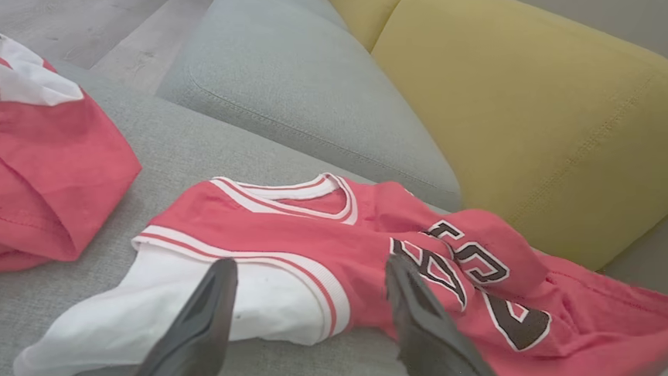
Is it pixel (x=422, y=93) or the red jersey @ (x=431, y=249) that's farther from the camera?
pixel (x=422, y=93)
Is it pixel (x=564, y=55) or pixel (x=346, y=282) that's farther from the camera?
pixel (x=564, y=55)
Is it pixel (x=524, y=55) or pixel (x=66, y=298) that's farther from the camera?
pixel (x=524, y=55)
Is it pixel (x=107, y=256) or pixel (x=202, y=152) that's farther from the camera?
pixel (x=202, y=152)
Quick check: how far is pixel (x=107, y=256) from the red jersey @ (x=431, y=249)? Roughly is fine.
20 centimetres
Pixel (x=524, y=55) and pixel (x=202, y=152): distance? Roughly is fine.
73 centimetres
